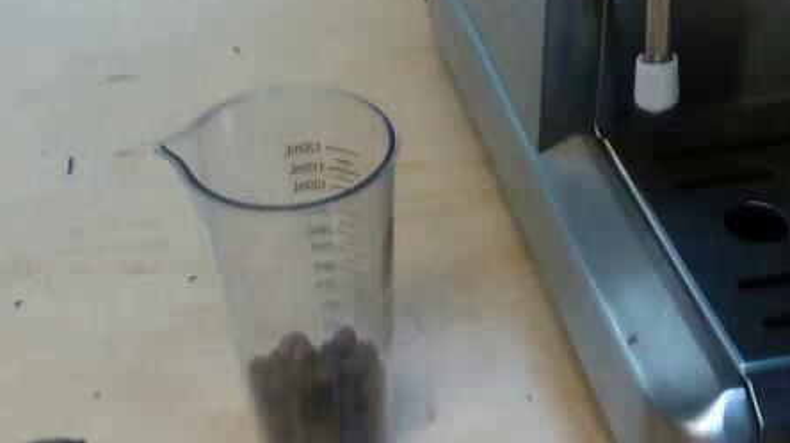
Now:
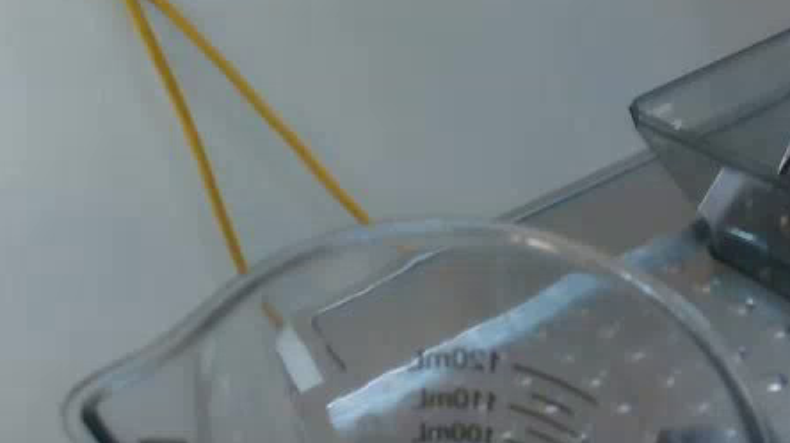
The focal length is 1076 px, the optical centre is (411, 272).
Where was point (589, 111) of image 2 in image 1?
out of view
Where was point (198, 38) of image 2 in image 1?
out of view
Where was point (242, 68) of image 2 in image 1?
out of view
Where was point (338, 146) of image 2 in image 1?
out of view
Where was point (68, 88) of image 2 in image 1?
out of view
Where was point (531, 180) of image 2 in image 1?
out of view
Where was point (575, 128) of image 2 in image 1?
out of view
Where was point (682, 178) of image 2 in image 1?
out of view
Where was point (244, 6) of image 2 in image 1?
out of view
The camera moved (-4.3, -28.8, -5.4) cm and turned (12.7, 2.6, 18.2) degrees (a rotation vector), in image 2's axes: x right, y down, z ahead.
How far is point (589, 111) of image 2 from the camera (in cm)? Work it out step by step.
Match in image 1: out of view, so can't triangulate
Estimated depth ~ 121.6 cm
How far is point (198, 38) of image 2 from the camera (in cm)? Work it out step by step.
Match in image 1: out of view, so can't triangulate
Estimated depth ~ 99.1 cm
